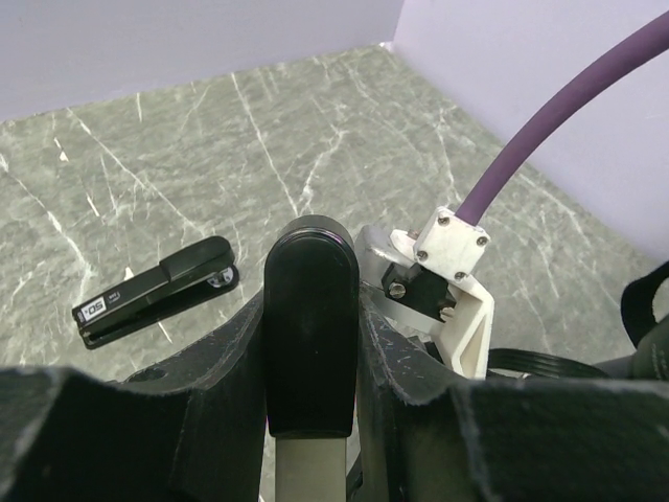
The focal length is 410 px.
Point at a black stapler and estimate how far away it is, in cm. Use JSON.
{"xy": [195, 274], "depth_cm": 37.3}
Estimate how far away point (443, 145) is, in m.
0.647
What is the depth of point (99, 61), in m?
0.522
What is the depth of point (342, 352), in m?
0.120
